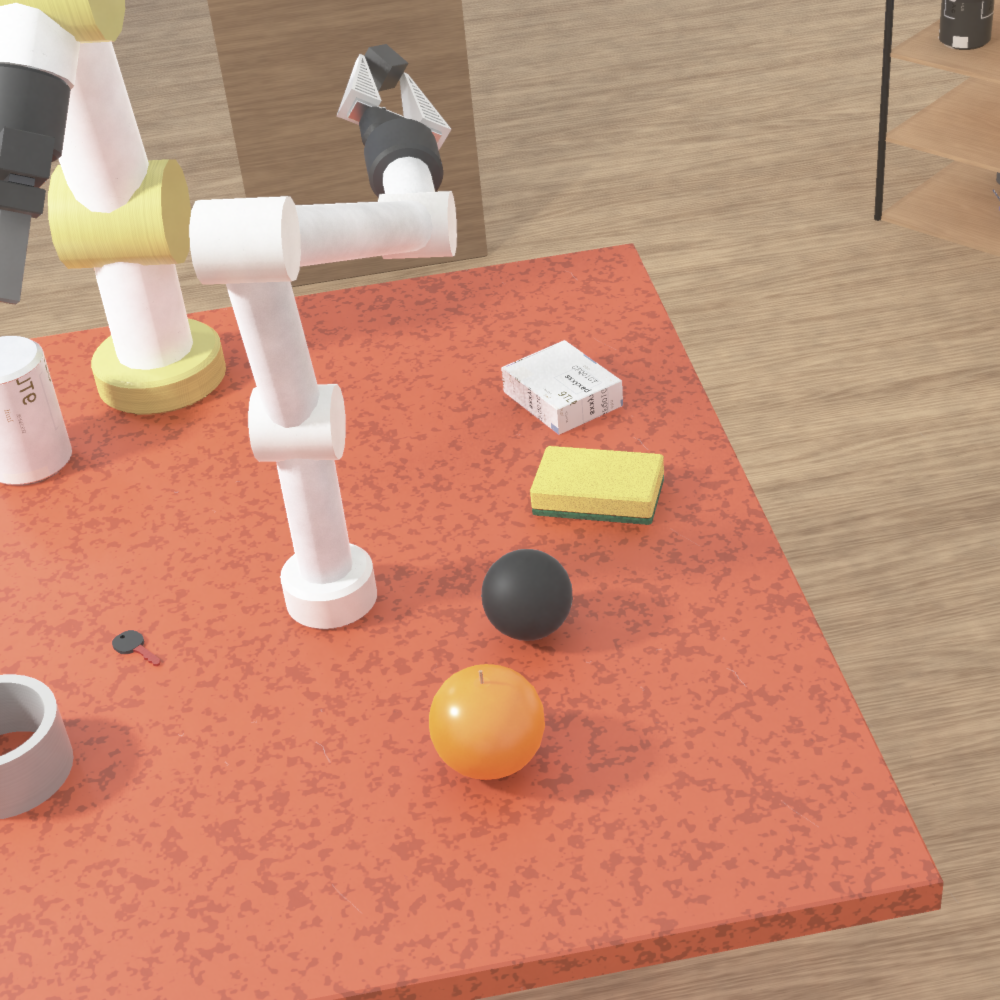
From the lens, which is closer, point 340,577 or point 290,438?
point 290,438

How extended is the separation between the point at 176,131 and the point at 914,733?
216.7cm

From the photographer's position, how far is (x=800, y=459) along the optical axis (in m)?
2.401

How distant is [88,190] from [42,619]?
36.3 centimetres

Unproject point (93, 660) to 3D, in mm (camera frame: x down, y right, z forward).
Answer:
(120, -304, 1260)

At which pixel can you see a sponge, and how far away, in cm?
(598, 485), 133.5 cm

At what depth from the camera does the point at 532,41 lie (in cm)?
369.4

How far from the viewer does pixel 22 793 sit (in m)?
1.133

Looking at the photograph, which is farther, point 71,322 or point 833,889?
point 71,322

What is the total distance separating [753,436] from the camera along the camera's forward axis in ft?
8.056

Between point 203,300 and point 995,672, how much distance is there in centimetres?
152.2

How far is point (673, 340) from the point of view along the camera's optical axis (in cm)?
154.2

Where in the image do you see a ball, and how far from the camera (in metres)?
(527, 594), 1.192 metres

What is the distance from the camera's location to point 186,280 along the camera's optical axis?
9.754ft

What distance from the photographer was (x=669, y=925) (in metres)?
1.021

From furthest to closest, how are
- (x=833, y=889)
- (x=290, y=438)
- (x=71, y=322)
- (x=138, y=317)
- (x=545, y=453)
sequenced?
(x=71, y=322)
(x=138, y=317)
(x=545, y=453)
(x=290, y=438)
(x=833, y=889)

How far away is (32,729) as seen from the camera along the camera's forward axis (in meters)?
1.202

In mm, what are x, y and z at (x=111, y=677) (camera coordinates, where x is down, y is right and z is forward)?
(131, -287, 1243)

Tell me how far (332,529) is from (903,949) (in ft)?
2.796
